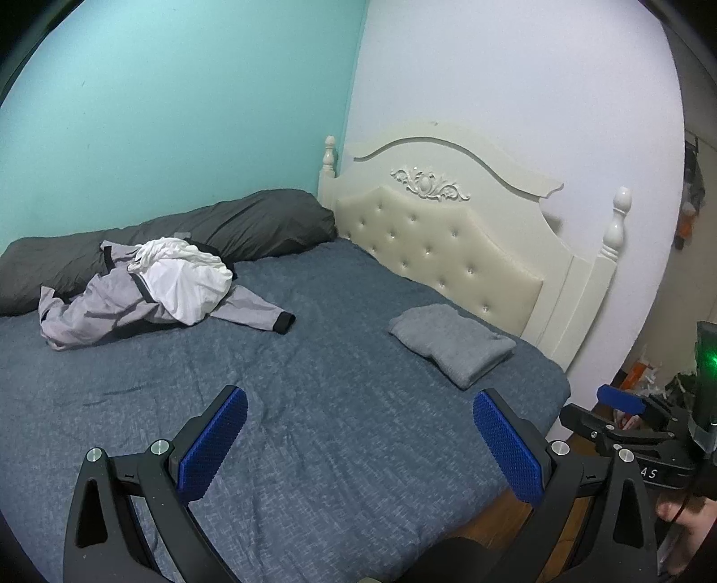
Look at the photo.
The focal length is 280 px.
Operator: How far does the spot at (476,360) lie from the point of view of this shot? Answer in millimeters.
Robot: That's 577 millimeters.
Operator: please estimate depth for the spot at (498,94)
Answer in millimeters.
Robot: It's 642 millimeters away.
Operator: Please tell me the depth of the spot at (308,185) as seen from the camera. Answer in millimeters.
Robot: 1341 millimeters, roughly.
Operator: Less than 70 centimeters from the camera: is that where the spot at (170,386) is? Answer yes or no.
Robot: yes
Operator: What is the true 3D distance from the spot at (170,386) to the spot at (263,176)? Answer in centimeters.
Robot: Straight line: 106 centimeters.
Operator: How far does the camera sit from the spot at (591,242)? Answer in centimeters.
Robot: It's roughly 58 centimeters from the lens.
